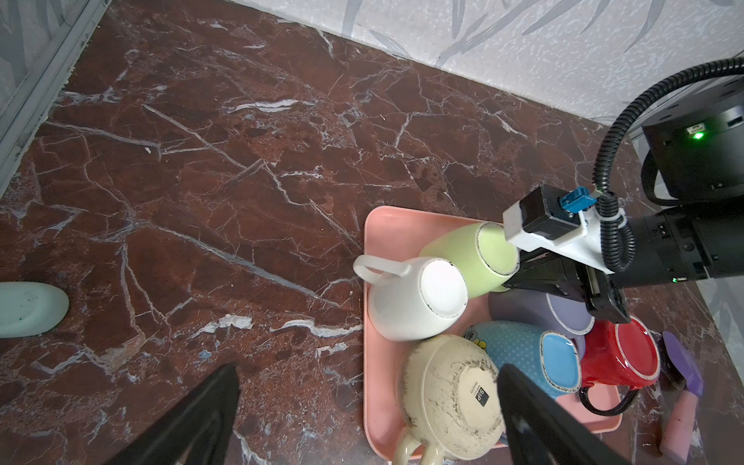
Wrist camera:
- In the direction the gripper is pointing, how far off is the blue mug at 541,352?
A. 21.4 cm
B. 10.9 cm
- B
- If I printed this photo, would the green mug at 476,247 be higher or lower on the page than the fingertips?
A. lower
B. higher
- B
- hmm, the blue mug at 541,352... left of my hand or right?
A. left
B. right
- B
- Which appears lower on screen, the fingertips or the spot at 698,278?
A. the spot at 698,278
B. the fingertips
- B
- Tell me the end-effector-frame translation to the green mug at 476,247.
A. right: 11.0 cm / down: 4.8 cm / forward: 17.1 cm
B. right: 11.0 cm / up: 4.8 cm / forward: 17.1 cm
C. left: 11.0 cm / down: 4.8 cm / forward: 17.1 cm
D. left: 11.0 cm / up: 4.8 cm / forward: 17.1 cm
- A
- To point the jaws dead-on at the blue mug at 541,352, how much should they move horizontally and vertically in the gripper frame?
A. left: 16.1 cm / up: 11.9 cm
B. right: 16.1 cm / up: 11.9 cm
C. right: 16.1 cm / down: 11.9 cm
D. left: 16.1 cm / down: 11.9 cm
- C
